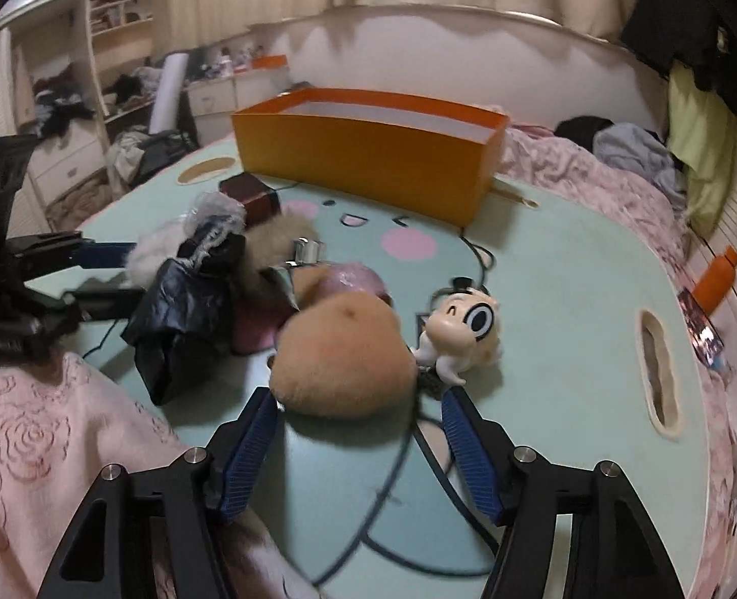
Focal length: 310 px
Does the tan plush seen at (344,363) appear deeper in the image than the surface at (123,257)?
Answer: no
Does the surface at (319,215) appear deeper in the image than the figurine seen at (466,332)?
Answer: yes
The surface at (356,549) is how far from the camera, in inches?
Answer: 3.3 in
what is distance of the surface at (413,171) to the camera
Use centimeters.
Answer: 20.3 cm
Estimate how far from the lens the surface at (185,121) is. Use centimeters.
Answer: 135.6 cm
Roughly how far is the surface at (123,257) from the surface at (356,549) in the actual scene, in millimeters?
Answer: 224 mm
